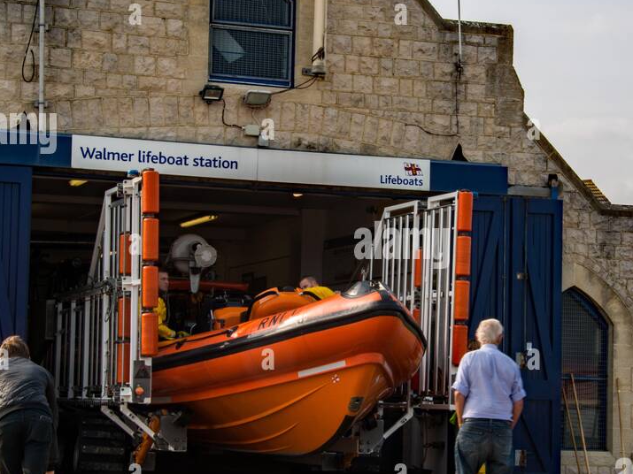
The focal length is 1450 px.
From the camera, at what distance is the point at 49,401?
9.28 metres

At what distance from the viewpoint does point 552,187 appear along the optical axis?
59.5ft

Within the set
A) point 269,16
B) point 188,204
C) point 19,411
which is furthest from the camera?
point 188,204

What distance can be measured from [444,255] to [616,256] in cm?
386

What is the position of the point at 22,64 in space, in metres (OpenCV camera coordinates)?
(-3.22, -1.88, 16.20)

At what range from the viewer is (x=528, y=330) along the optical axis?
17739mm

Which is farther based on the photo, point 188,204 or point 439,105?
point 188,204

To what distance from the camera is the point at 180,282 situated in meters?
17.7

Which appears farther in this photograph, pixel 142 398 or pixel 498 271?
pixel 498 271

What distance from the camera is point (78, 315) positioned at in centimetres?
1750

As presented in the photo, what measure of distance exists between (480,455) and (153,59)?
275 inches

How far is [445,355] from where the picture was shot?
1540 cm

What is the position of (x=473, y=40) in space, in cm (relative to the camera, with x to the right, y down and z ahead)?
(195, -245, 1806)

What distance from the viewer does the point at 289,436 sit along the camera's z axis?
15247 mm

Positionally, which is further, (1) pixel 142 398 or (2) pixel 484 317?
(2) pixel 484 317

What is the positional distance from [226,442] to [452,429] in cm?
282

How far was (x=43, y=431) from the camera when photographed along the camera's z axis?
9.07m

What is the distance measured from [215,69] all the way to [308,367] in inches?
173

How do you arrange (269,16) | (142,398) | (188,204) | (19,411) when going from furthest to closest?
(188,204), (269,16), (142,398), (19,411)

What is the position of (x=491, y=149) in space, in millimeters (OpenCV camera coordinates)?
(2179, -1086, 17997)

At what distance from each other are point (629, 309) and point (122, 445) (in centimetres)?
682

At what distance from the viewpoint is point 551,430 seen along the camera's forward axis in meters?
17.7

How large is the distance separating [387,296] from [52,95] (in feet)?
15.7
